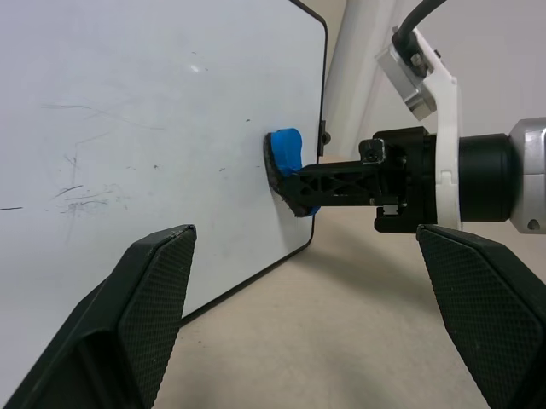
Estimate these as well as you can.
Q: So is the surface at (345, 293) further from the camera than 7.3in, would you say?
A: Yes
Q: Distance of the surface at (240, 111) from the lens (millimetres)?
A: 189mm
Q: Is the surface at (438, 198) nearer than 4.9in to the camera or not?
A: No
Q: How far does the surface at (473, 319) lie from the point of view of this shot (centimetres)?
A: 7cm
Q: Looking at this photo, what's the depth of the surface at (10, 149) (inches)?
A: 4in
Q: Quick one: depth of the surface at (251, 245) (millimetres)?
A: 218mm
